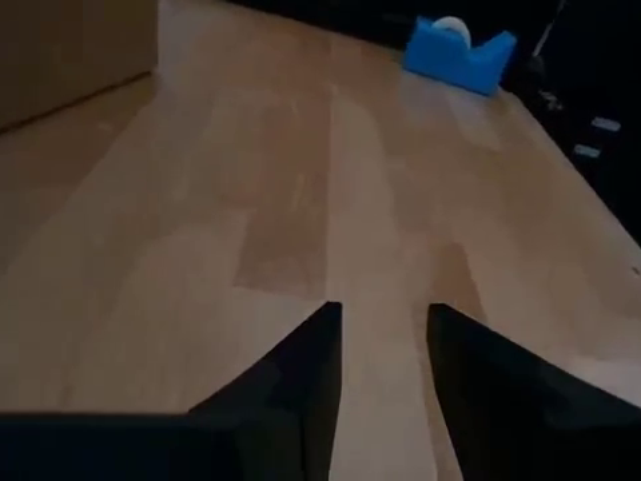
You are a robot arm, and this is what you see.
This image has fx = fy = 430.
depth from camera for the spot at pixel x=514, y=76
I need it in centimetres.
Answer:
56.2 centimetres
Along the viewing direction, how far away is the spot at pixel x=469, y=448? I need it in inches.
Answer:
3.1 inches
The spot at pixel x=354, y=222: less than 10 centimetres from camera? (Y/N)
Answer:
N
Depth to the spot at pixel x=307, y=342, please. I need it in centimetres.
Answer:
8.0 centimetres
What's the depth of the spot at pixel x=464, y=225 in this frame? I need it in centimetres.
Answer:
28.1 centimetres
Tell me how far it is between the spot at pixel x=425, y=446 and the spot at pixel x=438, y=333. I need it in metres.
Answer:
0.088 metres
